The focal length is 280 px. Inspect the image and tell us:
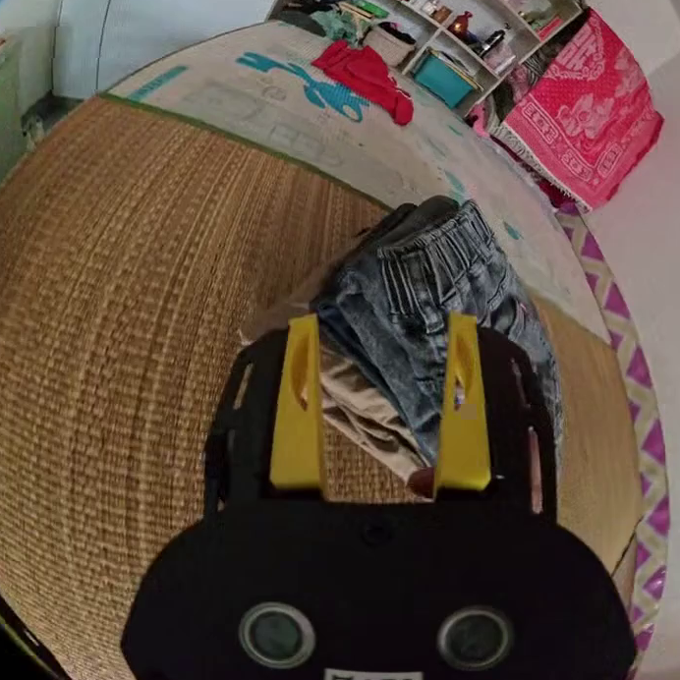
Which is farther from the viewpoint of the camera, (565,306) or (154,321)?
(565,306)

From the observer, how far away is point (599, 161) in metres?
1.174

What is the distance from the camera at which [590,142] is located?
1107mm

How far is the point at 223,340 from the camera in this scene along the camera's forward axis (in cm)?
33.0

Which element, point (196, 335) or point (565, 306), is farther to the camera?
point (565, 306)

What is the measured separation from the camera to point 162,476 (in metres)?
0.249

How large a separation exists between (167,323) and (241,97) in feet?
1.886

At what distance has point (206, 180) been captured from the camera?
0.379m

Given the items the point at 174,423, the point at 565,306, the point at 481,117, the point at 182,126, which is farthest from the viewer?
the point at 481,117

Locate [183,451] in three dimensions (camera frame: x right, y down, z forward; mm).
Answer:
(-173, 121, 271)

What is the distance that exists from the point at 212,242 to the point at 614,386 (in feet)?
6.044

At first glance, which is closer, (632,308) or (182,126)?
(182,126)

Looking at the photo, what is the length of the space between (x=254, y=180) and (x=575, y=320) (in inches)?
54.37

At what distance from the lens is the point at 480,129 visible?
1.391 meters

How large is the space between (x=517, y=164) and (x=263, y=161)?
6.537 feet

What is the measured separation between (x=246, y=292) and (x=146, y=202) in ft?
0.658

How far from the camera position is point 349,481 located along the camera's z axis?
34.8cm

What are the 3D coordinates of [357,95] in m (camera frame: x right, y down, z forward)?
(0.026, -0.882, 0.785)

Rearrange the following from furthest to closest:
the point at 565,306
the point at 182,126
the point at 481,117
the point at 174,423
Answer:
the point at 481,117 → the point at 565,306 → the point at 182,126 → the point at 174,423

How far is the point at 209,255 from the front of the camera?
35.3cm

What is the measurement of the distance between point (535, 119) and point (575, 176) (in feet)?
1.849

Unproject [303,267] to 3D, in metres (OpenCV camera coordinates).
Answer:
(-0.057, -0.107, 0.414)

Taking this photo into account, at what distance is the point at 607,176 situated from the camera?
4.007 ft
